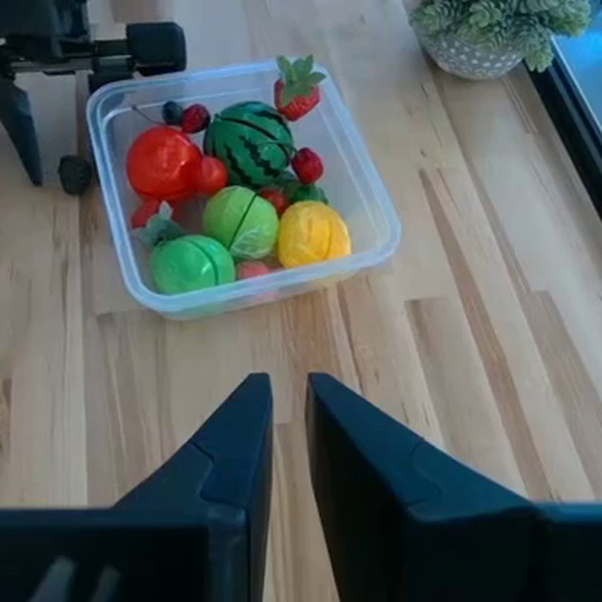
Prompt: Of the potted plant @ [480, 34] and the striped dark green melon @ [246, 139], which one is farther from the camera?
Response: the potted plant

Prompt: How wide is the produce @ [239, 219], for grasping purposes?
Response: approx. 5.3cm

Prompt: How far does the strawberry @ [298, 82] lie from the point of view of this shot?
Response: approx. 38.6cm

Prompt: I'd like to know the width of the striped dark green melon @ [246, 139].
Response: approx. 5.5cm

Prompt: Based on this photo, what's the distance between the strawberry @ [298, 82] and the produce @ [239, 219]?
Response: approx. 11.1cm

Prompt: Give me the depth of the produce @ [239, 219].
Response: approx. 36.8cm

